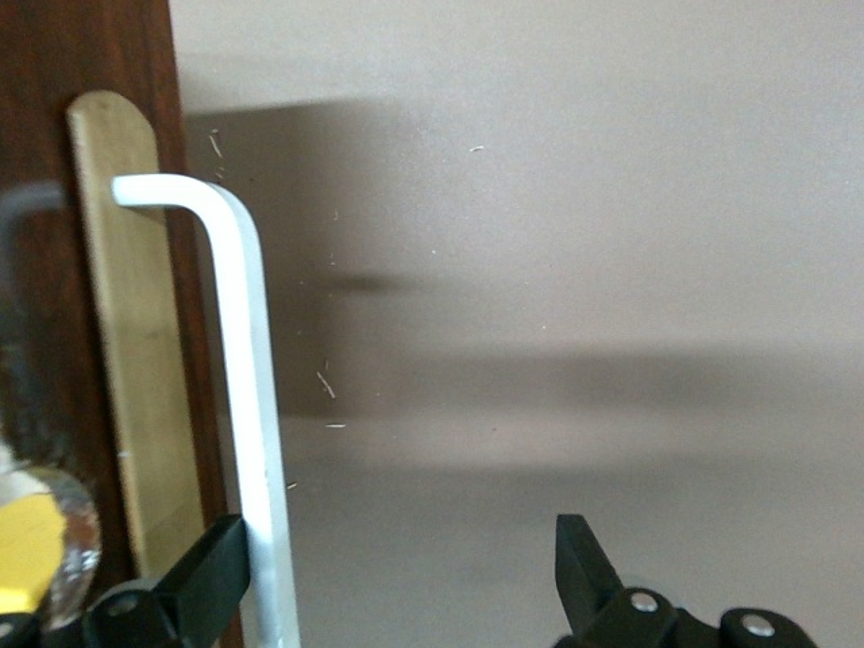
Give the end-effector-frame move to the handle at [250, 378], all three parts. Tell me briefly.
You'd move 4 cm left, 5 cm up and 2 cm back.
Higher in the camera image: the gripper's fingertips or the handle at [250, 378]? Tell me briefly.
The handle at [250, 378] is higher in the camera image.
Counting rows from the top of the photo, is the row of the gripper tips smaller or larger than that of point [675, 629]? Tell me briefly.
The row number is smaller for the gripper tips.
